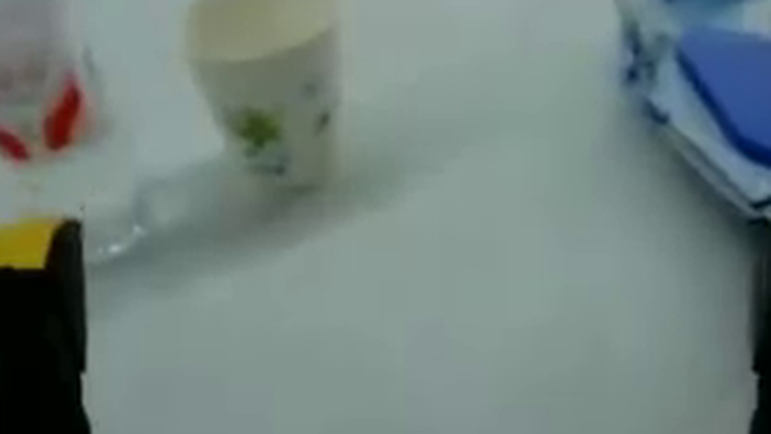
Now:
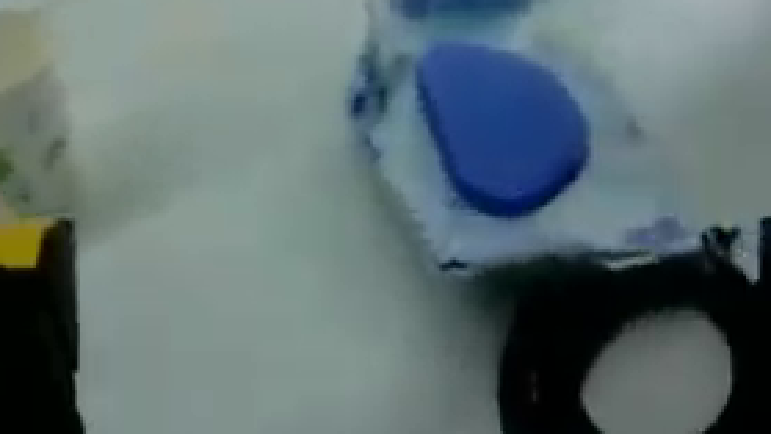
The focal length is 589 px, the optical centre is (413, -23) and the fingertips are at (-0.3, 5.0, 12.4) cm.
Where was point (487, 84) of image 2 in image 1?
[742, 57]
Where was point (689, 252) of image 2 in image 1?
out of view
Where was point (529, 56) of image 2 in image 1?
[769, 36]
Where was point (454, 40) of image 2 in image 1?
[698, 22]
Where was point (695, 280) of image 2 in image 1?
out of view
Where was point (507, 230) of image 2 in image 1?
out of view
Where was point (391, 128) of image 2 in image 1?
[666, 94]
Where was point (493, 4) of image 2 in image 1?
out of view
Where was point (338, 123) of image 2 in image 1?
[600, 98]
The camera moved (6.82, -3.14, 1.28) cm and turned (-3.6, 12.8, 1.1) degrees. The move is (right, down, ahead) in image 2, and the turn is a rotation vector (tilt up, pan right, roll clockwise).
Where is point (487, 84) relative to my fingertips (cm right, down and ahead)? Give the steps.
In image 1: (742, 57)
Lens distortion: too large to triangulate
Depth ≈ 27.8 cm
Right of the camera = (x − centre x) × depth ÷ focal length = (487 − 413) × 27.8 ÷ 589 = 3.5 cm
Down from the camera = (y − centre y) × depth ÷ focal length = (84 − (-23)) × 27.8 ÷ 589 = 5.1 cm
From the fingertips = (right, down, depth) − fingertips = (3.5, 5.1, 27.8) − (-0.3, 5.0, 12.4) = (3.8, 0.1, 15.4) cm
Between the fingers? no
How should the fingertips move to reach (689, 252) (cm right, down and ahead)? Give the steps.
In image 1: out of view, so can't triangulate
Depth ≈ 18.4 cm
Right of the camera ≈ 10.3 cm
Down from the camera ≈ 10.2 cm
From the fingertips = (right, down, depth) − fingertips = (10.3, 10.2, 18.4) − (-0.3, 5.0, 12.4) = (10.6, 5.2, 6.0) cm
Between the fingers? no
